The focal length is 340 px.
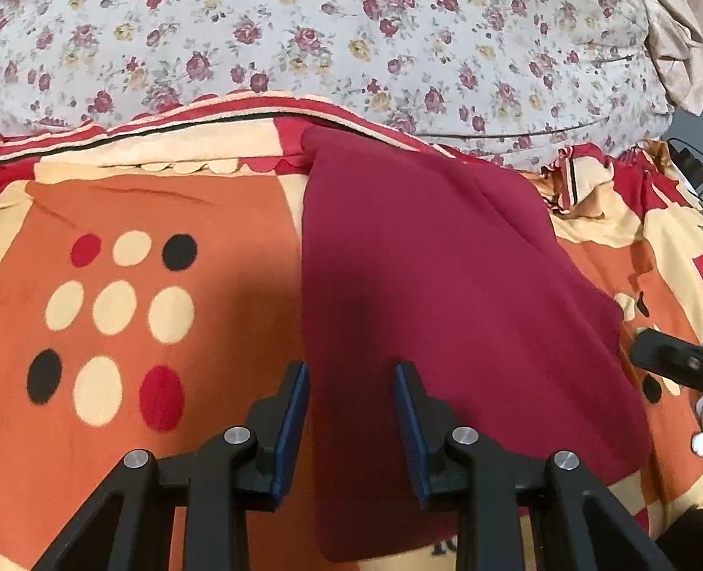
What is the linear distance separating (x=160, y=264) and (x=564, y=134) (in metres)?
0.528

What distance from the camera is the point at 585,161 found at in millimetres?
385

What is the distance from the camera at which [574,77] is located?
0.381 meters

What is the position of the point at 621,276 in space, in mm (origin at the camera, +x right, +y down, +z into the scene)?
(338, -11, 330)

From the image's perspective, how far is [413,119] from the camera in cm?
34.6

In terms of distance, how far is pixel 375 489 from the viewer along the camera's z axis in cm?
11.1

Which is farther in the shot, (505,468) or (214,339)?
(214,339)

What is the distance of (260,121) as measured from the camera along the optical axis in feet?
1.003

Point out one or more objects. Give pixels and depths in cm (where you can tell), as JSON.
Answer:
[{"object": "white floral quilt", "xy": [298, 11], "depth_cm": 26.3}, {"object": "dark red garment", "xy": [442, 271]}]

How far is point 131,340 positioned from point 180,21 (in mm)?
308

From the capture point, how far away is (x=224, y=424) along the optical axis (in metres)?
0.144

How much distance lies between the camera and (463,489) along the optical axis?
0.065 m

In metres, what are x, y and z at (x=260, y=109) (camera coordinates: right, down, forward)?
(-0.091, -0.175, 0.300)

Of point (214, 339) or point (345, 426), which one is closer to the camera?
point (345, 426)

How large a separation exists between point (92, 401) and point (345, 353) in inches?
5.19

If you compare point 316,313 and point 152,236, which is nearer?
point 316,313

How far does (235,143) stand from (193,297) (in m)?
0.181

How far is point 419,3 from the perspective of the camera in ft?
0.948
